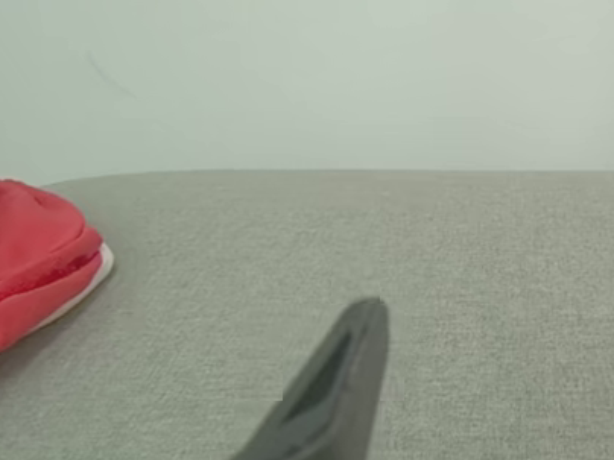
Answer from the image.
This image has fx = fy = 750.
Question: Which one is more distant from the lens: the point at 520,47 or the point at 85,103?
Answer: the point at 85,103

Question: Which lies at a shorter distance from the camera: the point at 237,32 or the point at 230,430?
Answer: the point at 230,430

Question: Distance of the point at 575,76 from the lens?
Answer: approx. 58.1 centimeters

